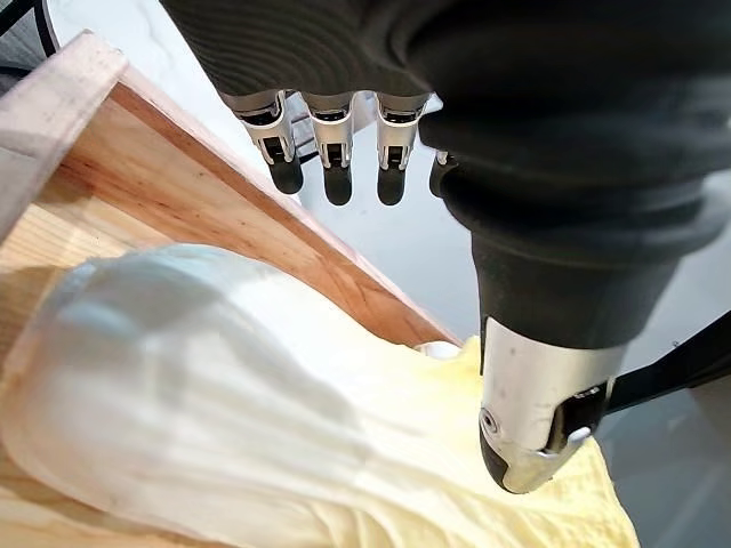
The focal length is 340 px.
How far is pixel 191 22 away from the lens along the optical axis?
0.224ft

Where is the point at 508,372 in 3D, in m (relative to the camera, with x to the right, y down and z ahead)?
(0.029, 0.019, 0.076)

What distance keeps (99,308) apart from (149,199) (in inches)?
3.22

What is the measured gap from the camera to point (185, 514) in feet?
0.321

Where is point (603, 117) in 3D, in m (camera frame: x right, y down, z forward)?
(0.029, -0.021, 0.044)

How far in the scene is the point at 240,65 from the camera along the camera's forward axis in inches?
3.15

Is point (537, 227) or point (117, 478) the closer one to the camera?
point (537, 227)

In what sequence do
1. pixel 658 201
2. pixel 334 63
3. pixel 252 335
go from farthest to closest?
pixel 252 335, pixel 334 63, pixel 658 201

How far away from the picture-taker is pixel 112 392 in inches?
3.43

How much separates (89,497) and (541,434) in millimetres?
116

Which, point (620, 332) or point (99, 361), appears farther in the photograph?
point (99, 361)

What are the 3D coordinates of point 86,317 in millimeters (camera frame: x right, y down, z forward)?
(-73, 8, 87)

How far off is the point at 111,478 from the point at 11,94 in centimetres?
9.6

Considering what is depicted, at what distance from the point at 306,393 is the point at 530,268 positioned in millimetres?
77

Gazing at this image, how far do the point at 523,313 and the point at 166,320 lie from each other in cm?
8.9

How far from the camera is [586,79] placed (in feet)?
0.139

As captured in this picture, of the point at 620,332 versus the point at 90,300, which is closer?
the point at 620,332

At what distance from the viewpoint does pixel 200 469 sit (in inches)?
3.78

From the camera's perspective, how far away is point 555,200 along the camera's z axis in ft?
0.169

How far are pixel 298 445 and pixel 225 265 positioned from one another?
6.0 centimetres

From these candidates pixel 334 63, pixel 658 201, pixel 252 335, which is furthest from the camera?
pixel 252 335

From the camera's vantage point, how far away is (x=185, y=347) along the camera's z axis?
0.095 meters

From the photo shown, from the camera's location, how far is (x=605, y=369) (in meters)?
0.070
